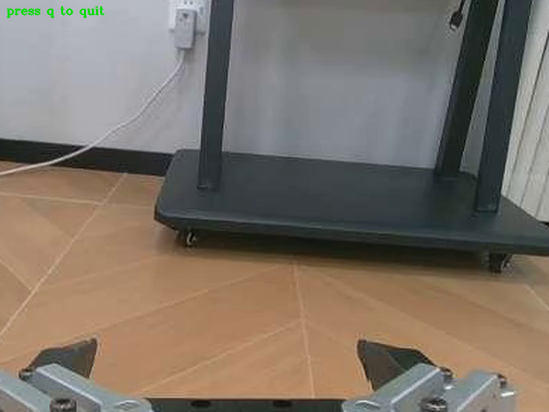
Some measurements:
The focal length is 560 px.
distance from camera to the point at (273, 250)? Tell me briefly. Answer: The point at (273, 250) lies at roughly 102.9cm from the camera.
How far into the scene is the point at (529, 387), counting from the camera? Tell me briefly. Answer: The point at (529, 387) sits 72.7cm from the camera.
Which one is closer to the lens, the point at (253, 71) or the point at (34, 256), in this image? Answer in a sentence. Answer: Of the point at (253, 71) and the point at (34, 256), the lower depth value goes to the point at (34, 256).
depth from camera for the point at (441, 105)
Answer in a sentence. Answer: The distance from the camera to the point at (441, 105) is 134.6cm.
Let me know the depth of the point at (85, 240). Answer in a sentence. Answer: The point at (85, 240) has a depth from the camera of 97.1cm.
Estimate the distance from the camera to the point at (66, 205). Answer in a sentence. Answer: From the viewpoint of this photo, the point at (66, 205) is 112.0cm away.
